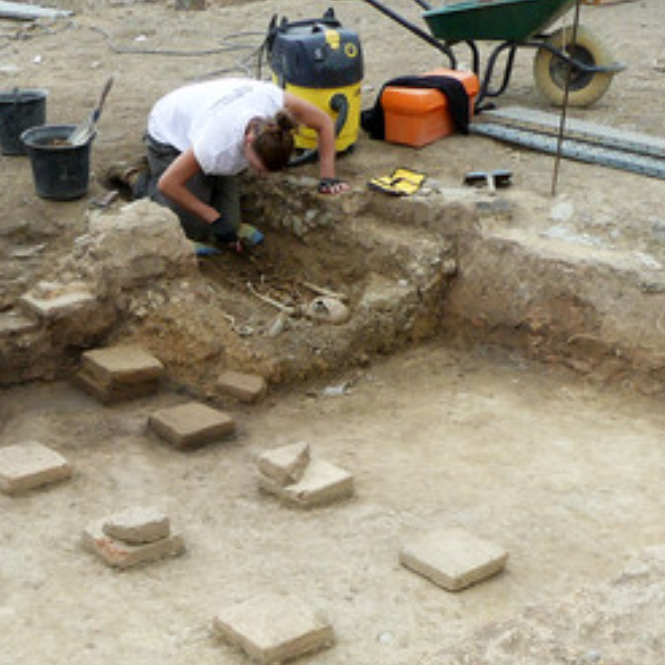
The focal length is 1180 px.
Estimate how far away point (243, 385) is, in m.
5.703
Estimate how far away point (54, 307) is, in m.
5.738
